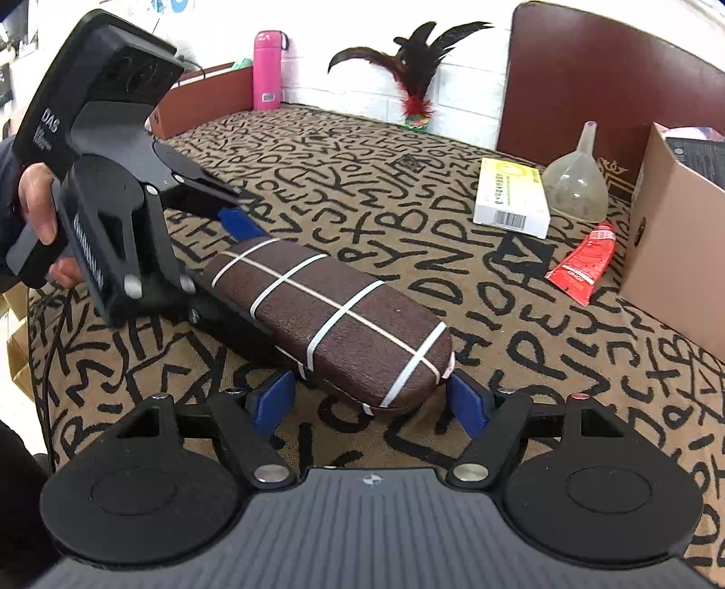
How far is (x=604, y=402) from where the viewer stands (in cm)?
14.9

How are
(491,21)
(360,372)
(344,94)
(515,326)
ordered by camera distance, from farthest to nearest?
(344,94) → (491,21) → (515,326) → (360,372)

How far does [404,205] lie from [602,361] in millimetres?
214

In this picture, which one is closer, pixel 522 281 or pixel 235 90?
pixel 522 281

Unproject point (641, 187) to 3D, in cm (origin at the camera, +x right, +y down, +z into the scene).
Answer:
(30.3, -12.0, 27.7)

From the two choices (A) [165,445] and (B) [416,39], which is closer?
(A) [165,445]

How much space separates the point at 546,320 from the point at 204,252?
0.255 meters

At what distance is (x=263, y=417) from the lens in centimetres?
9.2

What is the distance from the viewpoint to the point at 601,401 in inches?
5.90

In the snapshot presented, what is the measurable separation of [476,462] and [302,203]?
11.36 inches

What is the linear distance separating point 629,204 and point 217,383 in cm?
49.9

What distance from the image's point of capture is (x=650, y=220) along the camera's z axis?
0.181 m

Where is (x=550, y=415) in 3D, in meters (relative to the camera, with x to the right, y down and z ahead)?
(0.049, 0.032, 0.079)

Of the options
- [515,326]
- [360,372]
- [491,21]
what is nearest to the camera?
[360,372]

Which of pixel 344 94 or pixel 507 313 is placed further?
pixel 344 94

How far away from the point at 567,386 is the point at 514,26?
1.552 feet

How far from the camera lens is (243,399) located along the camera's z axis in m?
0.091

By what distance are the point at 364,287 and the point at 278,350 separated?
0.050 meters

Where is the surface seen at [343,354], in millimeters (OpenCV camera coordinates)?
(-11, 24, 139)

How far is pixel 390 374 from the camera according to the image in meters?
0.134

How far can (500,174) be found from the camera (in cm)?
31.1

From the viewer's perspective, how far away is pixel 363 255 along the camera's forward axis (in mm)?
249

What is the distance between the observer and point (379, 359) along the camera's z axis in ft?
0.451
